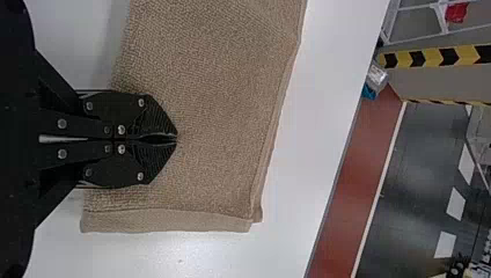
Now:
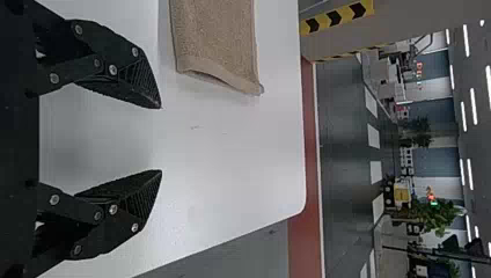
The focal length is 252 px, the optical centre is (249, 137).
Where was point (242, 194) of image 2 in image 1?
out of view
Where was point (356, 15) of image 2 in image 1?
[479, 60]
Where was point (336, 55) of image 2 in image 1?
[437, 100]
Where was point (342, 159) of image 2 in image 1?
[404, 217]
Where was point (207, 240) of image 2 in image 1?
out of view
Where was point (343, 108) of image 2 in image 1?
[426, 160]
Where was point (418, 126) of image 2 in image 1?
out of view
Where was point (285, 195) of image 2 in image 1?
out of view
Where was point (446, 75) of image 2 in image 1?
out of view
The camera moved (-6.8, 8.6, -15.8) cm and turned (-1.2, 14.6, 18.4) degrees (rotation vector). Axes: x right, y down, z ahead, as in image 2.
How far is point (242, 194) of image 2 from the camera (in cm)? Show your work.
Match in image 1: out of view, so can't triangulate
Depth by eye ≈ 35.3 cm
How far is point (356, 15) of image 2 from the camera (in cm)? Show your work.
Match in image 1: (479, 60)
Lens distortion: small
Without the rotation = (479, 60) rotated by (1.2, -14.6, -18.4) degrees = (355, 17)
Parallax in y = 17 - 15 = 2 px, too small to triangulate
Depth by eye ≈ 203.1 cm
